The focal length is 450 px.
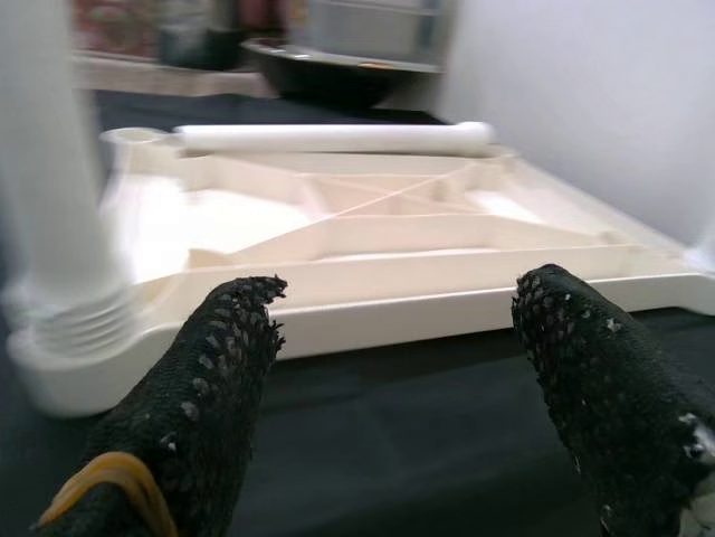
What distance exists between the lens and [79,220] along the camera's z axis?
17.9 cm

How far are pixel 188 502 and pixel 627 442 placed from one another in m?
0.060

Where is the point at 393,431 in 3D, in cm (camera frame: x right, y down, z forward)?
(1.9, 8.8, 23.9)

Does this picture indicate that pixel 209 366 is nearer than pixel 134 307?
Yes

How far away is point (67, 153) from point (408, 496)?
20.2cm

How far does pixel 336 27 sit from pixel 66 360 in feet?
2.586

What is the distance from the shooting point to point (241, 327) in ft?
0.259

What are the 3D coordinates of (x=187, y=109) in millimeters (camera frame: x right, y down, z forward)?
(-290, -263, 767)

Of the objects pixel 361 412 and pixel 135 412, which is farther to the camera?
pixel 361 412

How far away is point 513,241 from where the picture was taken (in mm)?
411

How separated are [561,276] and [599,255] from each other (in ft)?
1.084

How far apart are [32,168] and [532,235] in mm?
368

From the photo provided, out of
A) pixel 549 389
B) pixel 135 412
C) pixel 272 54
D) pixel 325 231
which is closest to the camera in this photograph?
pixel 135 412

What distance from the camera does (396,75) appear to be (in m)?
0.901

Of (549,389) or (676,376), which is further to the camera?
(549,389)

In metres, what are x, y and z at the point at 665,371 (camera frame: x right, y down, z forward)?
(0.042, 0.015, 0.062)

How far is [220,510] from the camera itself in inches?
2.62

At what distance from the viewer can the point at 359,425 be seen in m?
0.239

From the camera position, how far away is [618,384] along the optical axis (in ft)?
0.217

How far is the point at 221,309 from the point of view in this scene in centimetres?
7.9

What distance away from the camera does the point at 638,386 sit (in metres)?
0.063

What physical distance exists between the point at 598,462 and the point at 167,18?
117.4 cm

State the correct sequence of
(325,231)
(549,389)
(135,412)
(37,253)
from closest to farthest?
(135,412), (549,389), (37,253), (325,231)
